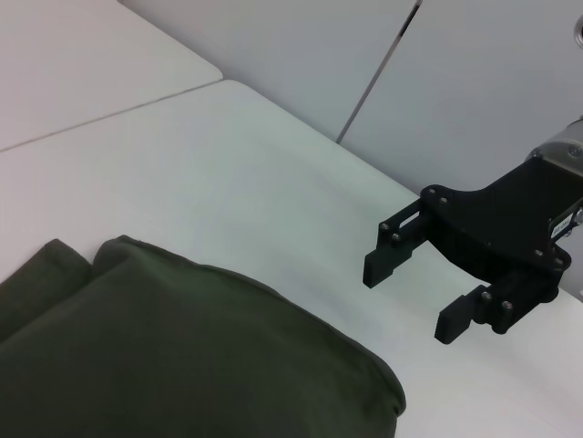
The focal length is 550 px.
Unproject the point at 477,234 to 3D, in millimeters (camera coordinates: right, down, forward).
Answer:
(110, 7, 320)

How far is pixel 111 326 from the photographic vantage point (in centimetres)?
30.8

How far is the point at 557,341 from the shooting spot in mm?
608

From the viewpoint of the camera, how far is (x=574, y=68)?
0.630 metres

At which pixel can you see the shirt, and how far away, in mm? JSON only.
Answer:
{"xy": [165, 357], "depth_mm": 298}

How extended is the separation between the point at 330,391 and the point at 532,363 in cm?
30.7

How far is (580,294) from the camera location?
737mm

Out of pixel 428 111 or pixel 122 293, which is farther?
pixel 428 111

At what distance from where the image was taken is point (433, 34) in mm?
674

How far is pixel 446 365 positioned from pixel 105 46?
52.6cm

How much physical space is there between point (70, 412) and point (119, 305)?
0.240ft

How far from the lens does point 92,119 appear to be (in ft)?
1.762

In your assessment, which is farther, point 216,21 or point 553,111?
point 216,21

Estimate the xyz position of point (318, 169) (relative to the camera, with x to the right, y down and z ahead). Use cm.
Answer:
(4.0, -6.5, 67.7)

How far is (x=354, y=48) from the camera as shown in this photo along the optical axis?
0.717 metres

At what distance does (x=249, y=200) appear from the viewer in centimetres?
55.1

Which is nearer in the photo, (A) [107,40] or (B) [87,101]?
(B) [87,101]

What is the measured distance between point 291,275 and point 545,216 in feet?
0.717
